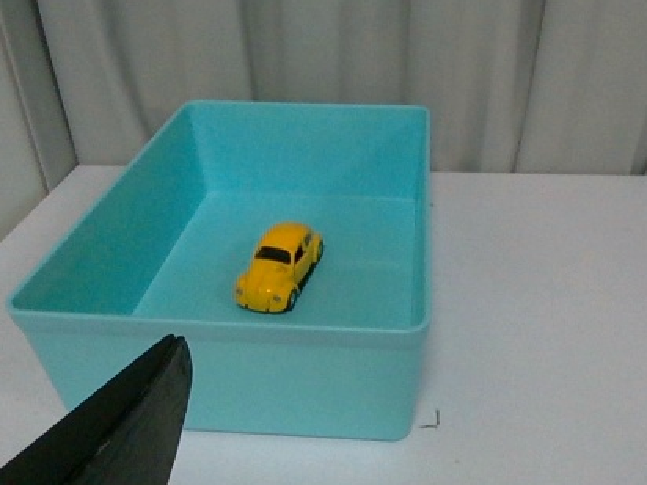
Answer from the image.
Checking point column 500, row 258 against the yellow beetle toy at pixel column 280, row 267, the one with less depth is the yellow beetle toy at pixel column 280, row 267.
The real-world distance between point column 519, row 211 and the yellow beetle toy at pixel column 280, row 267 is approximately 28.4 centimetres.
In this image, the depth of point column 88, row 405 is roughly 8.5 centimetres.
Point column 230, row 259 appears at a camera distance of 56.5 centimetres.
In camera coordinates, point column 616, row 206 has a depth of 63.6 centimetres.
